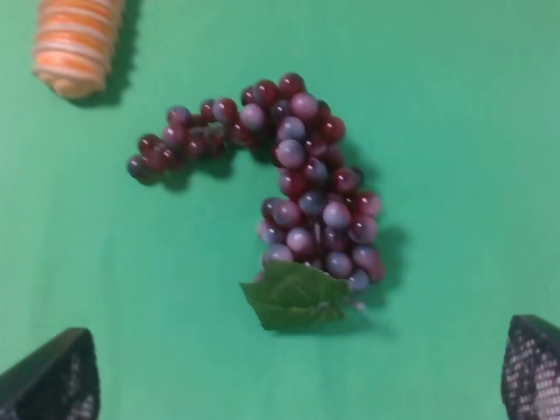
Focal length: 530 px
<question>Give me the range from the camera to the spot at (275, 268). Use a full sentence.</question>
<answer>The spot at (275, 268) is at a depth of 33 centimeters.</answer>
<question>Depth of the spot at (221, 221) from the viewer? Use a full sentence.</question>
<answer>In this image, the depth of the spot at (221, 221) is roughly 40 centimeters.</answer>
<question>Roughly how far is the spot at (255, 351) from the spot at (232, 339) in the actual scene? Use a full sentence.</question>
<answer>As the crow flies, the spot at (255, 351) to the spot at (232, 339) is 2 centimeters.</answer>
